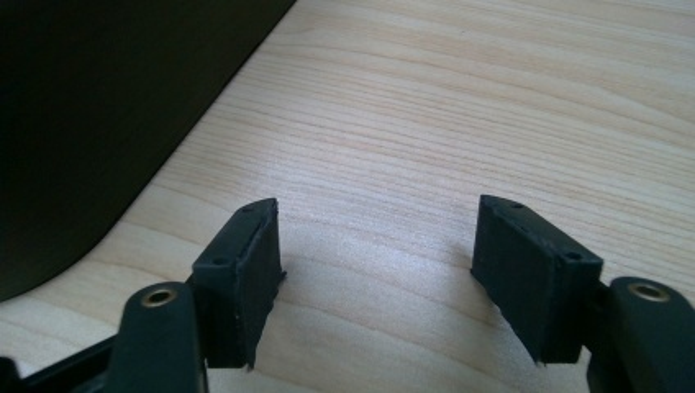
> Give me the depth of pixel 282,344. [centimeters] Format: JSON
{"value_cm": 9.5}
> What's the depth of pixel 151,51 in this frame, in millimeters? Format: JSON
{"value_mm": 105}
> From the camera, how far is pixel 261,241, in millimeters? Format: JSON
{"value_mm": 73}
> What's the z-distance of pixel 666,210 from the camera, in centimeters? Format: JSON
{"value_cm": 11.6}
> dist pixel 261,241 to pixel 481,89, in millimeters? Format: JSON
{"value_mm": 115}
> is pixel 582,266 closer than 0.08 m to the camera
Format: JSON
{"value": true}
